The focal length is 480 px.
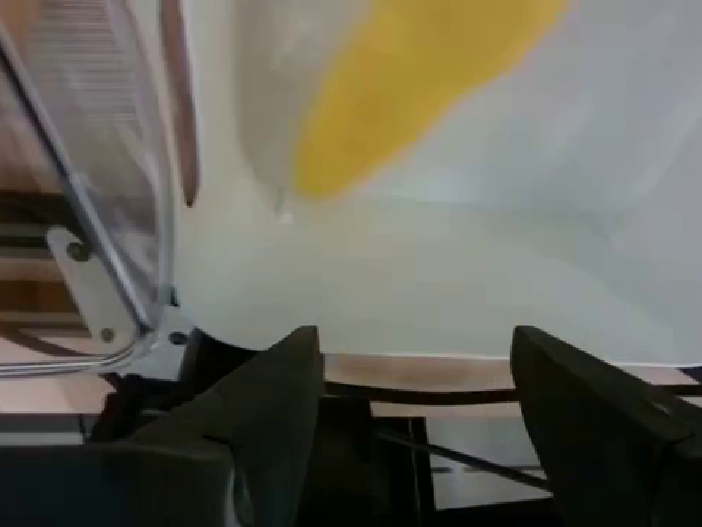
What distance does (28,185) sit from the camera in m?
0.20

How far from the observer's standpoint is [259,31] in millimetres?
164

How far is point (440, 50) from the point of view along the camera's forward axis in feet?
0.56

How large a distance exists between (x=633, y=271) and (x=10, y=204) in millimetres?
268

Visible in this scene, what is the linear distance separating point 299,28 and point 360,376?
200 millimetres

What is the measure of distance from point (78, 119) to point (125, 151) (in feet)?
0.06

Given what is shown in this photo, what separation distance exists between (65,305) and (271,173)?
0.12 metres

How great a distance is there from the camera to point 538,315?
187mm

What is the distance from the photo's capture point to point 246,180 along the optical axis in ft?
0.66

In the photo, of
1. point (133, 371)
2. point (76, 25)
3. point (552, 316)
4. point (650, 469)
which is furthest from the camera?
point (133, 371)

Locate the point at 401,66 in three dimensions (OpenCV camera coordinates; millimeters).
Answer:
(19, -72, 173)

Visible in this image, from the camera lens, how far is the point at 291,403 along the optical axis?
0.08 m

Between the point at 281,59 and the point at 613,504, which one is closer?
the point at 613,504

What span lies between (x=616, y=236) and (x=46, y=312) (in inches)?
10.59

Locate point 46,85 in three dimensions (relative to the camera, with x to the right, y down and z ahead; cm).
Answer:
(-10.9, -6.4, 17.4)

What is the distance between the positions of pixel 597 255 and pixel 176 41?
193mm

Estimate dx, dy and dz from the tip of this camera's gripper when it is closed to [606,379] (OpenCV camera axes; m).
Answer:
(0.026, -0.001, -0.034)

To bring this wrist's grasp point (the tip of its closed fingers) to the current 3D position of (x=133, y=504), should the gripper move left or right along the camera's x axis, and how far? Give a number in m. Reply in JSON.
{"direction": "left", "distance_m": 0.033}

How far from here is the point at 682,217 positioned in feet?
0.61

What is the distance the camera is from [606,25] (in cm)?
16.5

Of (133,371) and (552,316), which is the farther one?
(133,371)

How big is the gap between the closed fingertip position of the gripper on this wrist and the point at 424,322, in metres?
0.07

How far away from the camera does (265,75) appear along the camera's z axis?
17.4 cm

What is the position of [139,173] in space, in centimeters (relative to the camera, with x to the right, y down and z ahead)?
(-8.6, -3.7, 19.8)

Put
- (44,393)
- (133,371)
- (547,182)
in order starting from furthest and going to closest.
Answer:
(44,393)
(133,371)
(547,182)

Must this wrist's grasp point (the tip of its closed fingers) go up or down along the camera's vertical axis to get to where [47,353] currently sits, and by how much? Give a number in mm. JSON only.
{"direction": "down", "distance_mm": 25}

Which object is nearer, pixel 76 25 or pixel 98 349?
pixel 76 25
